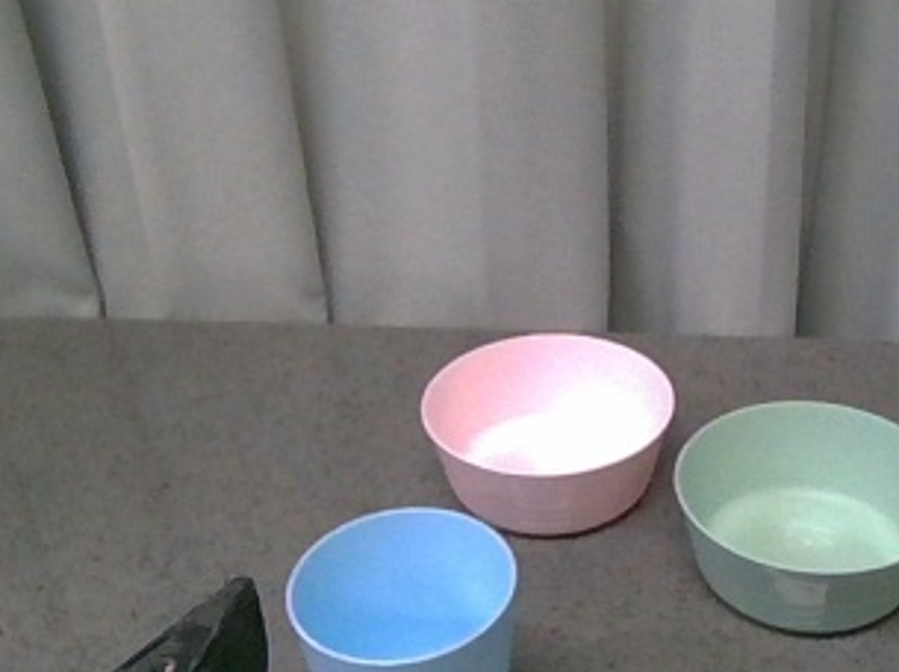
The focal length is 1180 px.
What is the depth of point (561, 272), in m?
0.694
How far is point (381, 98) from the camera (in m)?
0.652
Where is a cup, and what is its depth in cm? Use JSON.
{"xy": [399, 599], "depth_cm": 44.3}
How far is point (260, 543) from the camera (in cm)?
54.3
